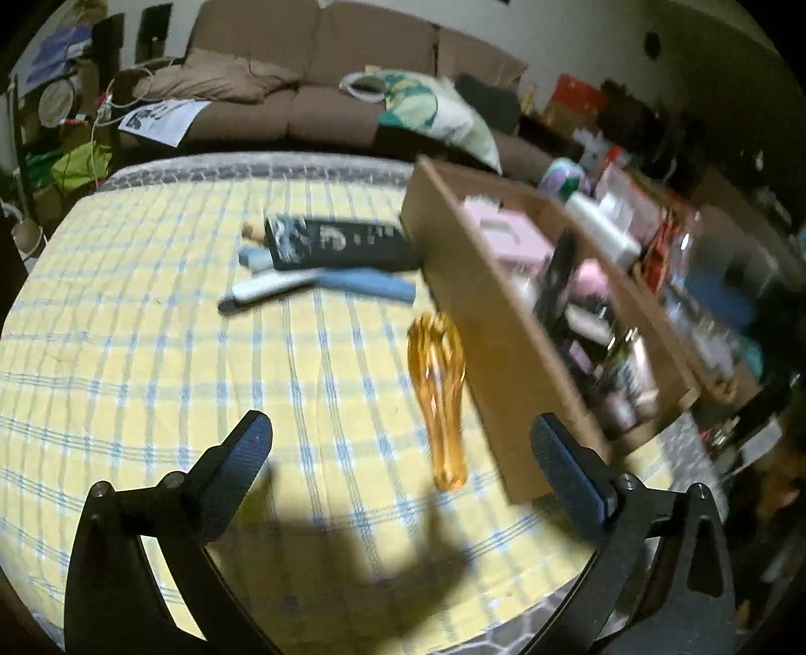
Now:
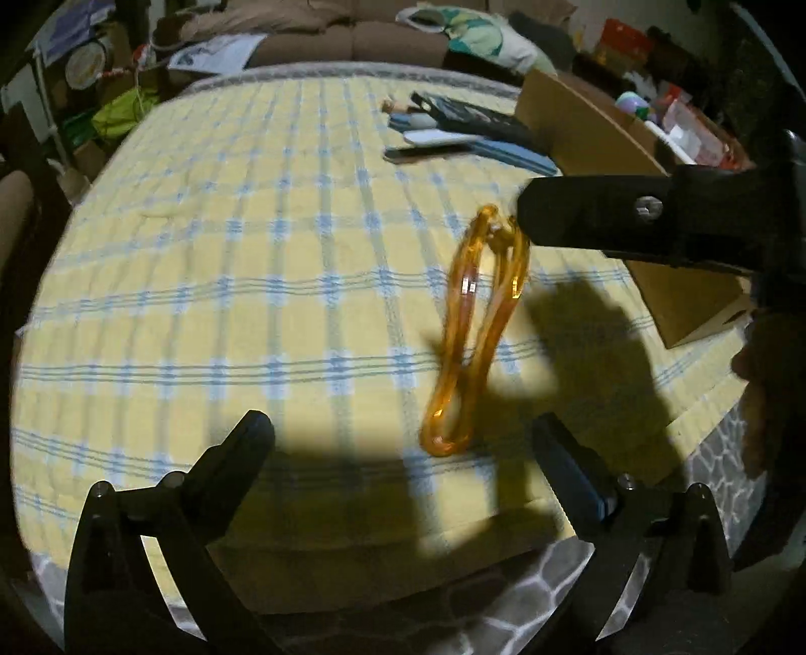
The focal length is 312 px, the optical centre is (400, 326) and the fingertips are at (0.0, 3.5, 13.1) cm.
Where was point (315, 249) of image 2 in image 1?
[142, 420]
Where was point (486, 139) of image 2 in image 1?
[334, 271]
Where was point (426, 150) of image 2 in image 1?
[256, 300]
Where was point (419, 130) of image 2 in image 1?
[255, 274]
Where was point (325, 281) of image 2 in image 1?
[145, 450]
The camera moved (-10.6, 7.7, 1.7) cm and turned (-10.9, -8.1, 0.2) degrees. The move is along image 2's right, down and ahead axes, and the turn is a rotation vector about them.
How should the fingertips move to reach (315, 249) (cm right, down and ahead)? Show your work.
Match in image 1: (142, 420)
Lens distortion: too large to triangulate
Depth: about 16.8 cm
Right of the camera: about -4.8 cm
Down from the camera: about -4.4 cm
Offset = (right, down, depth) - fingertips = (-4.8, -4.4, 16.8) - (0.0, 3.5, 13.1) = (-4.8, -7.9, 3.7) cm
Would closing now pinch that exact spot? no
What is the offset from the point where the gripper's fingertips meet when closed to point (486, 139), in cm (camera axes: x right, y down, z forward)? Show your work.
Match in image 1: (334, 271)
Lens distortion: too large to triangulate
Depth: about 24.9 cm
Right of the camera: about 8.1 cm
Down from the camera: about -17.7 cm
Offset = (right, down, depth) - fingertips = (8.1, -17.7, 24.9) - (0.0, 3.5, 13.1) = (8.1, -21.2, 11.8) cm
Would closing now pinch that exact spot? no
